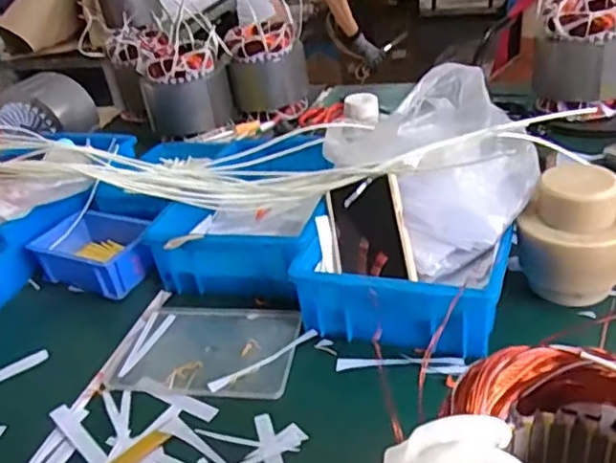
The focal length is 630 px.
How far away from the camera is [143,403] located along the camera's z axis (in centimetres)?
60.6

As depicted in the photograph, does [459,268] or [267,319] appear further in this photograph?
[267,319]

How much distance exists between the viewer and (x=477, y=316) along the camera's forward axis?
0.57 m

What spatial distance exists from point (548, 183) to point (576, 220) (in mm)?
47

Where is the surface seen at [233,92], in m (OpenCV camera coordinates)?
(-0.139, -0.260, 1.179)

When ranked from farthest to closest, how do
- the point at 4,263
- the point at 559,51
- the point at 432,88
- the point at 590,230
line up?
the point at 559,51 > the point at 4,263 > the point at 432,88 > the point at 590,230

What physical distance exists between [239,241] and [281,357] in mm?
128

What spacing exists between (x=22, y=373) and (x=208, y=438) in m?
0.23

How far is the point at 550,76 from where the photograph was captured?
102.9 cm

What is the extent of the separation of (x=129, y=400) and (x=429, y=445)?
1.319 feet

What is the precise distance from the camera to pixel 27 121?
1091 mm

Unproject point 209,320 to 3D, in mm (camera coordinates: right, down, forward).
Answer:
(-107, 98, 688)

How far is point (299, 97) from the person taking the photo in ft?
4.13

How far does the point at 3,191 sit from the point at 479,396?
65.8 centimetres

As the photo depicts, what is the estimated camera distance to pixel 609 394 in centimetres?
33.9

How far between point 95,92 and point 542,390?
1776 millimetres

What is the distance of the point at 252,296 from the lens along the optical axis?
0.72 metres

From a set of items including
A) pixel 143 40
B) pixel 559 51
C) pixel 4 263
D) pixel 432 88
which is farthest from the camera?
pixel 143 40

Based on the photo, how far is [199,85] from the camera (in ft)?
3.64

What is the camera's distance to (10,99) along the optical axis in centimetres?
109.4

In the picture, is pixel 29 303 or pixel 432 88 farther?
pixel 29 303

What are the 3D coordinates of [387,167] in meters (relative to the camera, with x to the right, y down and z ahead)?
(0.083, -0.066, 0.658)
